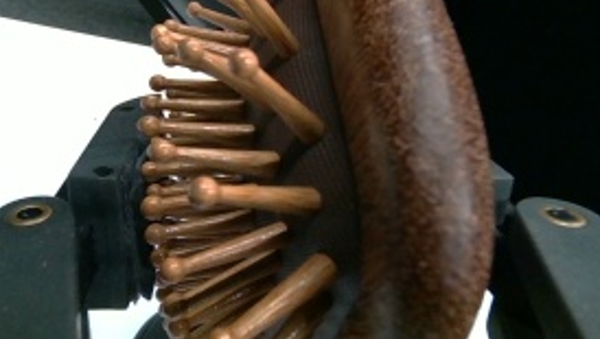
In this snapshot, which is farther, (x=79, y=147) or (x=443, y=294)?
(x=79, y=147)

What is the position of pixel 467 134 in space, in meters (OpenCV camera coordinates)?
(0.021, -0.005, 0.063)

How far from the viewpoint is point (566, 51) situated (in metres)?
1.11

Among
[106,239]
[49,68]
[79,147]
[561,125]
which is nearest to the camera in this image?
[106,239]

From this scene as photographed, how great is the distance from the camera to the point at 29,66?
29.8cm

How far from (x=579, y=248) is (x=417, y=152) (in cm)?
3.3

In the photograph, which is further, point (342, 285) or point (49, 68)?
point (49, 68)

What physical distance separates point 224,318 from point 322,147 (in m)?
0.03

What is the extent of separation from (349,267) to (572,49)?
1218 millimetres

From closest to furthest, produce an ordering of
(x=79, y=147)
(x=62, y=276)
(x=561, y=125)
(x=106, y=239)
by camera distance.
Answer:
(x=62, y=276), (x=106, y=239), (x=79, y=147), (x=561, y=125)

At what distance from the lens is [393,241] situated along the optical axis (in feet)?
0.21

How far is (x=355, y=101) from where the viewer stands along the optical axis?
0.224 ft

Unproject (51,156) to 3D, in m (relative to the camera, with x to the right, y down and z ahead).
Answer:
(-0.139, -0.007, 0.251)

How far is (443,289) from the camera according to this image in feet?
0.20

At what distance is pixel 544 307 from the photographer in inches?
2.81

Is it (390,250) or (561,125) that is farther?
(561,125)

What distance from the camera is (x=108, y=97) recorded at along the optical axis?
32.7 cm

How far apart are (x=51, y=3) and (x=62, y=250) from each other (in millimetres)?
1425

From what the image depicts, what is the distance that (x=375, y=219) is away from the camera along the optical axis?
6.5 cm

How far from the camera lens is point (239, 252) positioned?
3.16 inches

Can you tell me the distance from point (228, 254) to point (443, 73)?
0.04 meters

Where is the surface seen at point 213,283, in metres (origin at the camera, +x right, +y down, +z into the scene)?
(-0.015, 0.019, 0.082)
